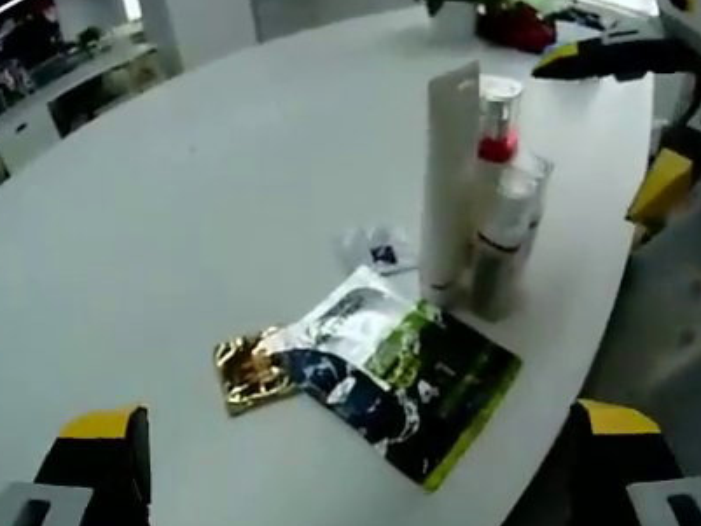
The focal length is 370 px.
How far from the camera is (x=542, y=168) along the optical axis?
0.693ft

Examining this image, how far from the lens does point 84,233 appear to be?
41.9cm

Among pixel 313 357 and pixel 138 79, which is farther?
pixel 138 79

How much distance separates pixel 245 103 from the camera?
65.2 centimetres

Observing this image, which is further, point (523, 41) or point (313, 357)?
point (523, 41)

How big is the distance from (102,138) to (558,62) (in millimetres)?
862

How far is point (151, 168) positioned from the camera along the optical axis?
51.7 centimetres

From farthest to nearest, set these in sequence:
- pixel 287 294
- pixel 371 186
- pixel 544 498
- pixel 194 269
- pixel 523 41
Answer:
pixel 523 41, pixel 371 186, pixel 194 269, pixel 287 294, pixel 544 498

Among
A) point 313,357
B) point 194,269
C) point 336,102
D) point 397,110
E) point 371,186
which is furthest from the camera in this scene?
point 336,102

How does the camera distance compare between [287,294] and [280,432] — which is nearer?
[280,432]

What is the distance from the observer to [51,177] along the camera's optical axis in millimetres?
584

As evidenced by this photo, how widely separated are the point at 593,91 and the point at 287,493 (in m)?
0.877

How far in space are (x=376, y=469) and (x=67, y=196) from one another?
0.641m

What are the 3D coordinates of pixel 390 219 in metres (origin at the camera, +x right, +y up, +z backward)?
(0.041, 0.044, -0.373)

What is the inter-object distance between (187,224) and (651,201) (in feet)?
1.418

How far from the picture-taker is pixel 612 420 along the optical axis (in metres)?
0.077

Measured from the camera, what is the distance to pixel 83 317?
316 millimetres

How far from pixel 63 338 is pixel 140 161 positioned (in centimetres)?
35.6

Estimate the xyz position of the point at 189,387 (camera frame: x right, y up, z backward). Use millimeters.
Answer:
(-126, -98, -260)

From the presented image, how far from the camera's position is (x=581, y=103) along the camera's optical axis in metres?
0.568

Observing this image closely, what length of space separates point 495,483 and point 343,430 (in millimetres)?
108

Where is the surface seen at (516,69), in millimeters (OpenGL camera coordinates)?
(386, 445, -711)

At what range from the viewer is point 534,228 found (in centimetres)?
23.8
